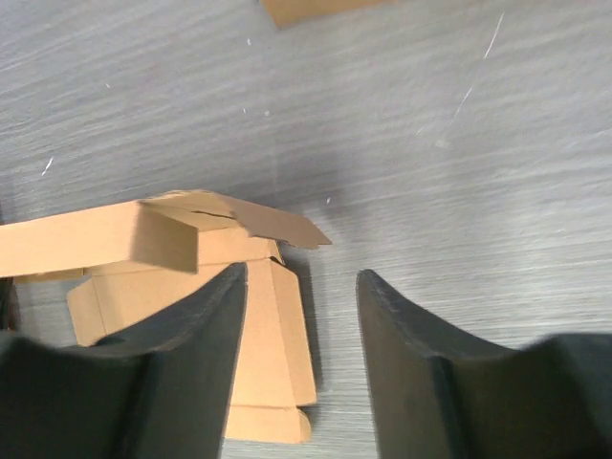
1. Pixel (265, 180) nearer to the lens than pixel (443, 50)?
No.
2. how far pixel (322, 108) from pixel (265, 180)
Roughly is fine.
75 mm.
3. Can you measure pixel (407, 202) to pixel (131, 50)? Roughly is fine.
294 mm.
4. At what distance from the camera does pixel (96, 163) appear? Roughly is fine.
372 mm.
5. Distance of pixel (322, 108) from the lens? Roughly is fine.
300 mm.
